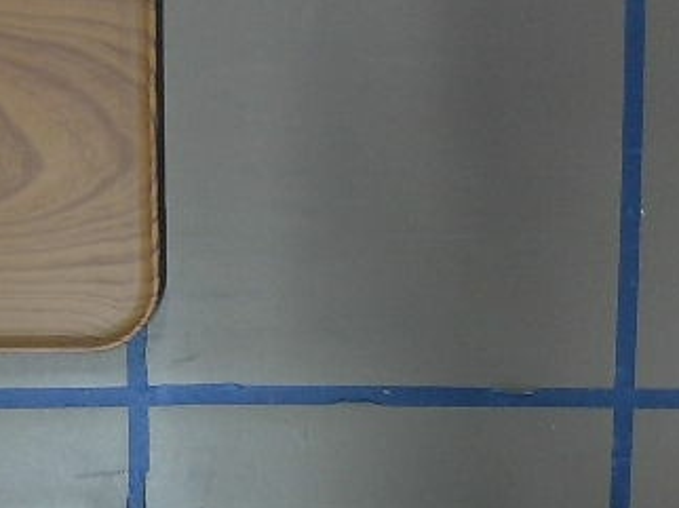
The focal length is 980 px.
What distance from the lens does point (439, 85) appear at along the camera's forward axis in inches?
19.43

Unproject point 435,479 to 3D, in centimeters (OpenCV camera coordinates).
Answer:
(4.8, 11.4, 48.9)

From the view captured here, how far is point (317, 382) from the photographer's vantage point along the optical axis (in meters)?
0.485

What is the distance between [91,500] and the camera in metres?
0.474

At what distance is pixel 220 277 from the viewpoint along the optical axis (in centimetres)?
48.2

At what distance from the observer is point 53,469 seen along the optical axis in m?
0.472

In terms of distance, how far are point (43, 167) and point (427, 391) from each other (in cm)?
22.0

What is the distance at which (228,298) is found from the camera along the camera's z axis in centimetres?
48.2

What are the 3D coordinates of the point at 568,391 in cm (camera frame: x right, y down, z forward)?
(11.4, 6.9, 49.6)

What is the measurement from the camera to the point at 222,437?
480 millimetres

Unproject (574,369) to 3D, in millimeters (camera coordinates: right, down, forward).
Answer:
(117, 59, 497)

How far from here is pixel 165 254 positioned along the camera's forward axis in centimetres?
47.9

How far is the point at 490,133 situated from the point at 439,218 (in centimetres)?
4.8

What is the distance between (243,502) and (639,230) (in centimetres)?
24.0

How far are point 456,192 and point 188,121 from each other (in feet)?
0.449

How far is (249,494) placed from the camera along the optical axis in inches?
18.94

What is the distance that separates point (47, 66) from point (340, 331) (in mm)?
194

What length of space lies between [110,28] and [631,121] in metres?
0.260
